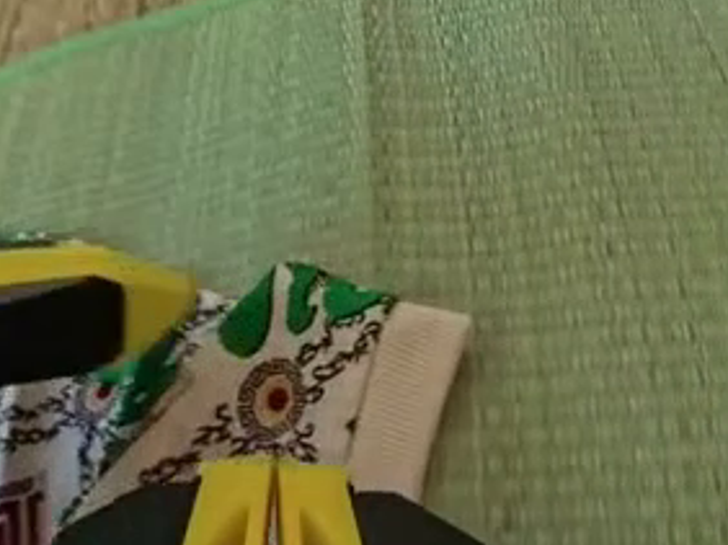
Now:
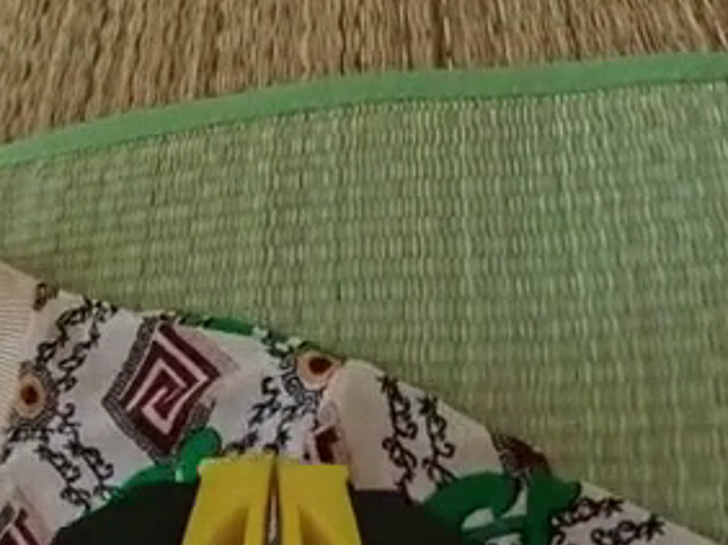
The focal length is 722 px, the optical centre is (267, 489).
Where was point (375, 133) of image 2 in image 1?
[91, 71]
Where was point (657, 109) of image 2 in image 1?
[277, 10]
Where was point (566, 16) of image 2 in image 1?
out of view
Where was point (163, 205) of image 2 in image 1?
out of view
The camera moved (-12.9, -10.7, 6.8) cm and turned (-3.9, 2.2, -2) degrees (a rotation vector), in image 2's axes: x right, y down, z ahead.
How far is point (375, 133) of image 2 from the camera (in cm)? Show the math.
In image 1: (91, 71)
Lens distortion: too large to triangulate
Depth ≈ 23.3 cm
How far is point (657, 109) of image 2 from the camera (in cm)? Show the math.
In image 1: (277, 10)
Lens distortion: too large to triangulate
Depth ≈ 20.4 cm
